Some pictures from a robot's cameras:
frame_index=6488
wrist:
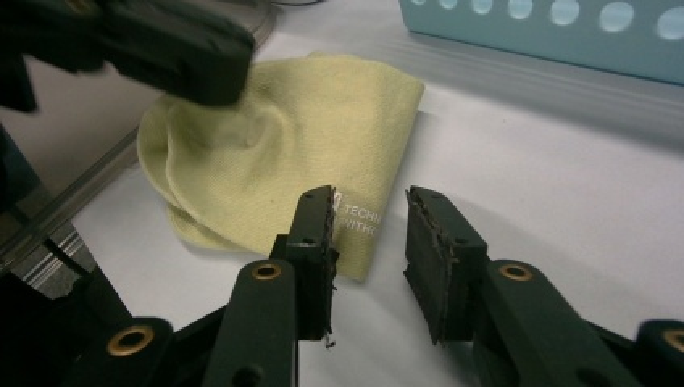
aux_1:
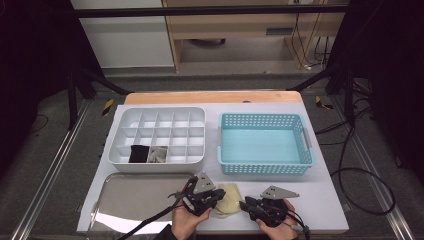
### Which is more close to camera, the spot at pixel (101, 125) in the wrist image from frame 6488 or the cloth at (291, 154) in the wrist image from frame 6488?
The cloth at (291, 154) in the wrist image from frame 6488.

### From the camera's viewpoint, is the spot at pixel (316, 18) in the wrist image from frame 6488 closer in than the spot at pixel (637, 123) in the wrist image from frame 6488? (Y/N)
N

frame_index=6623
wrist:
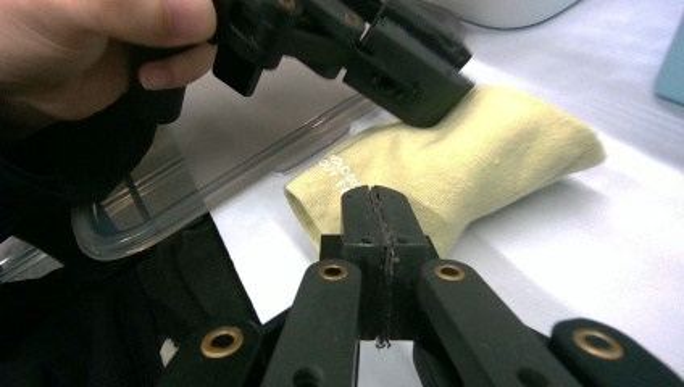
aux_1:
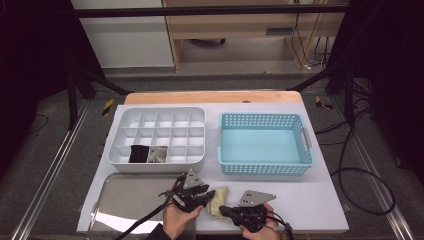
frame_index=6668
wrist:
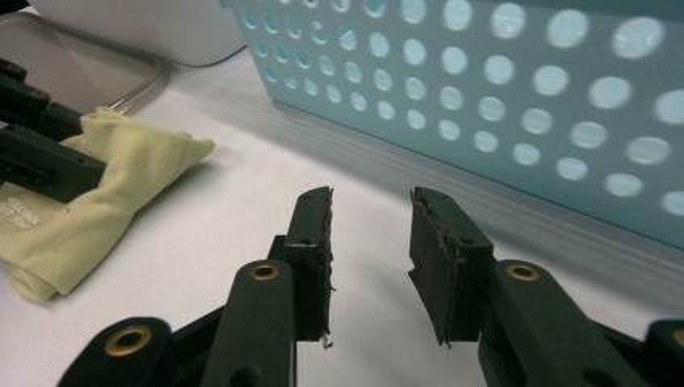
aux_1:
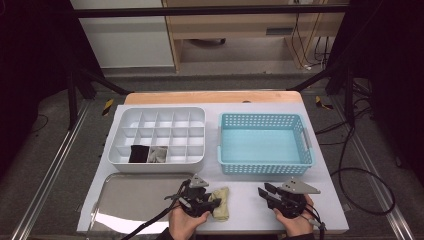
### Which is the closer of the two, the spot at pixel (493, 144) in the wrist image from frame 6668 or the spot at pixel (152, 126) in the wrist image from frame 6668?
Going with the spot at pixel (493, 144) in the wrist image from frame 6668.

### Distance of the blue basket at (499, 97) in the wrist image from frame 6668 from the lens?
The camera is 0.116 meters from the blue basket at (499, 97) in the wrist image from frame 6668.

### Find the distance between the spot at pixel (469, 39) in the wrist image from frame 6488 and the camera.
Close to 0.151 meters.

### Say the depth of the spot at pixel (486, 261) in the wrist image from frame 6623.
It's about 0.115 meters away.

